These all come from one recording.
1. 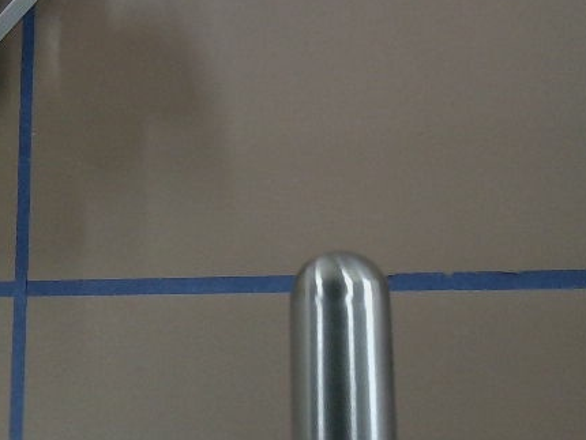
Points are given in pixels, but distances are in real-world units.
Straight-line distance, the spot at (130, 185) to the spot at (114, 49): 9.0 cm.
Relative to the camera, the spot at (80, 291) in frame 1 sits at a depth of 39.7 cm.
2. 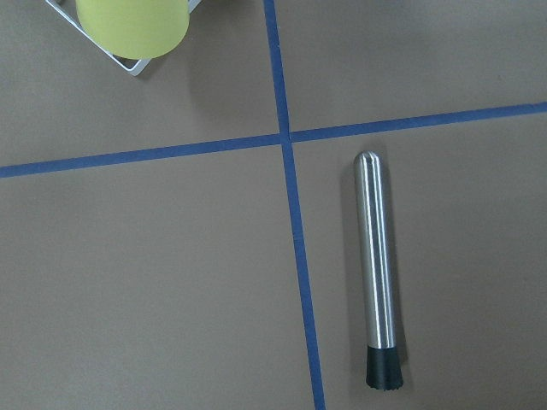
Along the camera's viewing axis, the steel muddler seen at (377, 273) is 36.1 cm out.
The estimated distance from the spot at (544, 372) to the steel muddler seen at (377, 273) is 19.0 cm.
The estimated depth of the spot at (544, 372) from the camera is 37.5 cm.
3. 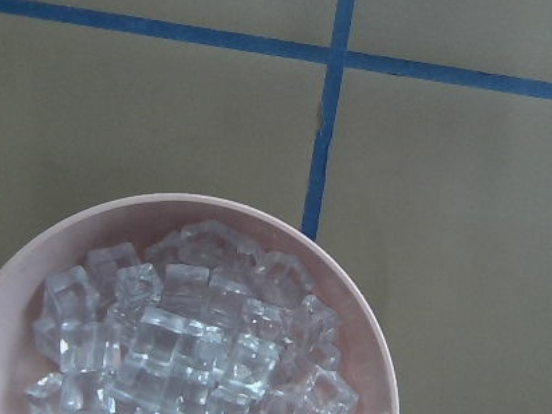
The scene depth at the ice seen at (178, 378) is 31.4 cm.
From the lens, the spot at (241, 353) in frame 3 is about 31.6 cm away.
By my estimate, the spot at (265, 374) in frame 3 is 31.6 cm from the camera.
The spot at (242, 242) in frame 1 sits 37.1 cm from the camera.
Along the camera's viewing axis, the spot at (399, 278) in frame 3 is 36.9 cm out.
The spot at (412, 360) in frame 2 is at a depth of 37.0 cm.
